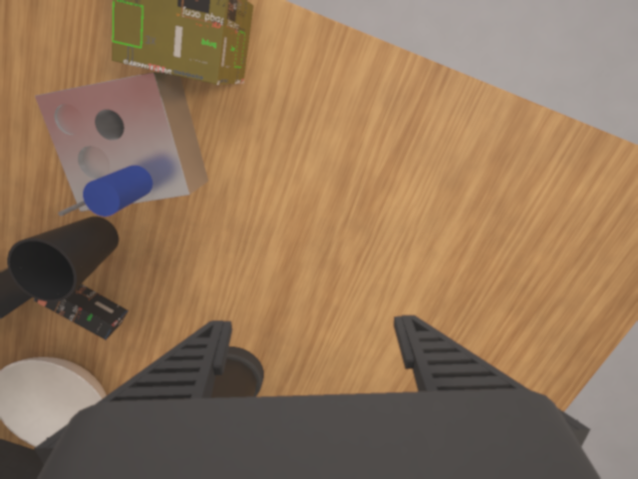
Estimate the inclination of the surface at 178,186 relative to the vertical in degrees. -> 90
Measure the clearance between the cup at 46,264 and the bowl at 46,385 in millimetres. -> 154
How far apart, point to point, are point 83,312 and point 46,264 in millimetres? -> 84
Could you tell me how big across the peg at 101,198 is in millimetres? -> 34
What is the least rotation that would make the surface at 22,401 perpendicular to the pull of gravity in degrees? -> 46
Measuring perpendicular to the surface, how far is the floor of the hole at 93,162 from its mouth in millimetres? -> 8
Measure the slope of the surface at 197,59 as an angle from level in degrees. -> 0
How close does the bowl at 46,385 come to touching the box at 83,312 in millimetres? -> 71
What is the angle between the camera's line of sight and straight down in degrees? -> 22
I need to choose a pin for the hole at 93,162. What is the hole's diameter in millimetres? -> 35
